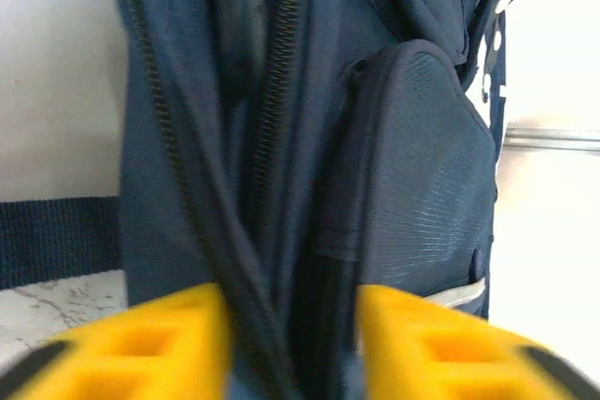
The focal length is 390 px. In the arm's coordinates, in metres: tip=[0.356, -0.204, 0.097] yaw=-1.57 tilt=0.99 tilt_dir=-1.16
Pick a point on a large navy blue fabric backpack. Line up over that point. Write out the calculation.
Large navy blue fabric backpack: pixel (312, 141)
Spot straight below the gripper: (282, 299)
Offset right in the image ≈ 0.012 m
Offset up in the image ≈ 0.039 m
Image right, in the arm's axes = (cos(yaw), sin(yaw)) = (cos(-1.57), sin(-1.57)) = (0.001, -1.000)
Image up, in the arm's axes = (-sin(yaw), cos(yaw)) = (1.000, 0.001)
Move = offset right × image right + offset up × image up = 0.012 × (0.001, -1.000) + 0.039 × (1.000, 0.001) = (0.039, -0.012) m
New position = tip + move = (0.356, -0.204) + (0.039, -0.012) = (0.395, -0.216) m
Distance to move = √(0.039² + (-0.012)²) = 0.041 m
Lined up before moving (within 0.02 m)? 0.041 ≥ 0.02, so no
